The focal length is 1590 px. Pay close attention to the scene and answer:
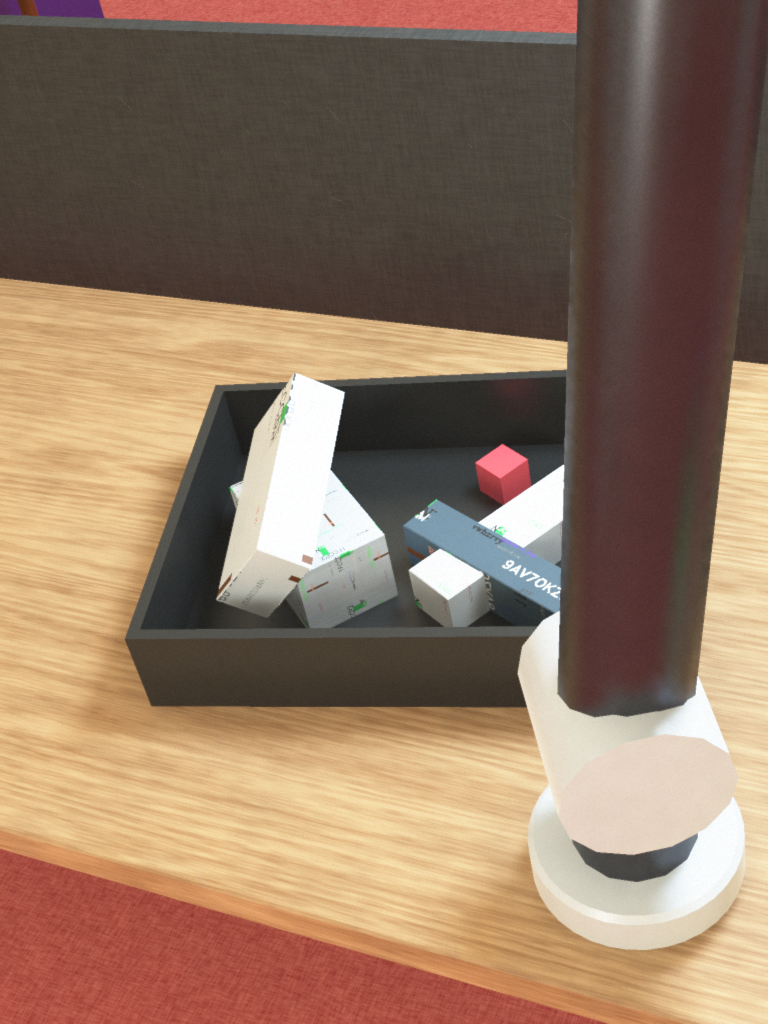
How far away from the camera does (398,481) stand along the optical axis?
135.8cm

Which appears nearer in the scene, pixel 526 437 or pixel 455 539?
pixel 455 539

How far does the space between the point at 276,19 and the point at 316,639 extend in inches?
118.43

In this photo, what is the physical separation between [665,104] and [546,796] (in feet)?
1.750

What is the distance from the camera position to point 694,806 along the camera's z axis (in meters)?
0.917

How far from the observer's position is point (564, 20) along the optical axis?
11.772 feet

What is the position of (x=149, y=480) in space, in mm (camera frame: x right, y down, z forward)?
(-209, -28, 1420)

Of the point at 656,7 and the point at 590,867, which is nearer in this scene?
the point at 656,7

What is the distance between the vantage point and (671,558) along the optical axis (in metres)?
0.810

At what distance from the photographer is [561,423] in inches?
52.88

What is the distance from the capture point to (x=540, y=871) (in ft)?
3.302

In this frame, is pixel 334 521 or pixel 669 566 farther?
pixel 334 521

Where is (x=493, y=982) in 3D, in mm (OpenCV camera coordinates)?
(69, 298, 1011)

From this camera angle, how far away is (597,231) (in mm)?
701

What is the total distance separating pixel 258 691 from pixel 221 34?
662mm

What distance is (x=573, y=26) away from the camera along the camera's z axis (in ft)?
11.676

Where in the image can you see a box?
(281,497)

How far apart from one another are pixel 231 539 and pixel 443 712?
0.219m
